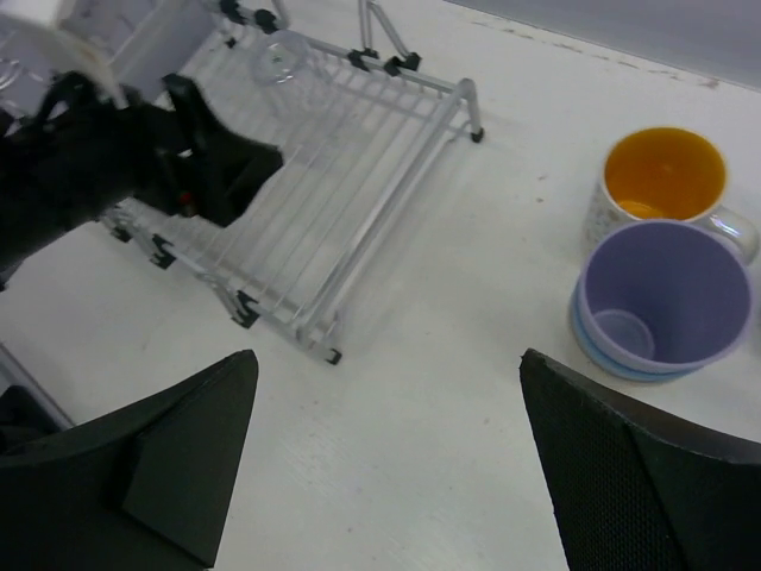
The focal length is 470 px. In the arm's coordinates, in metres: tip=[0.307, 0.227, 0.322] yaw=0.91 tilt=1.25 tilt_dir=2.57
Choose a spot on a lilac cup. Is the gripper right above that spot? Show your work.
Lilac cup: pixel (666, 297)
Where the gripper would land: (472, 427)
Gap right in the picture ≈ 0.145 m
Gap up in the picture ≈ 0.071 m
Picture right, in the arm's axes = (cos(yaw), sin(yaw)) = (cos(0.91), sin(0.91)) = (0.614, 0.790)
Picture up, in the arm's axes = (-sin(yaw), cos(yaw)) = (-0.790, 0.614)
Move = gap right × picture right + gap up × picture up = 0.145 × (0.614, 0.790) + 0.071 × (-0.790, 0.614) = (0.033, 0.158) m
Target = tip + move = (0.307, 0.227) + (0.033, 0.158) = (0.340, 0.385) m
Length of the move = √(0.033² + 0.158²) = 0.161 m
Lined up (within 0.02 m)? 0.161 ≥ 0.02, so no
